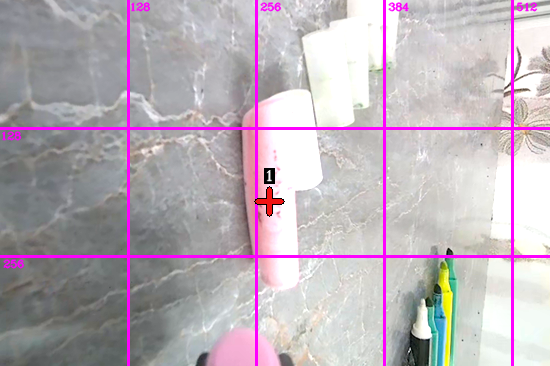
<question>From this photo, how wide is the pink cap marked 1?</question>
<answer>0.016 m</answer>
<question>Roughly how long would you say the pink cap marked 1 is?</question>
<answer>0.058 m</answer>
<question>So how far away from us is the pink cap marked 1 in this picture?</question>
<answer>0.114 m</answer>
